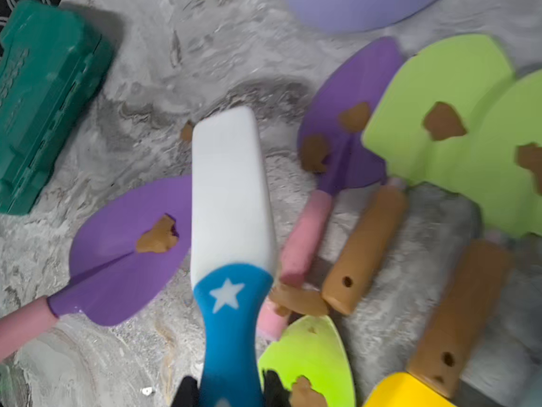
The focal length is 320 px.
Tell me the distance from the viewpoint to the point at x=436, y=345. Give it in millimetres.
176 mm.
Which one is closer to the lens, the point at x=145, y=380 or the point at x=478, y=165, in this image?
The point at x=478, y=165.
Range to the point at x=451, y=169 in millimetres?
222 mm.
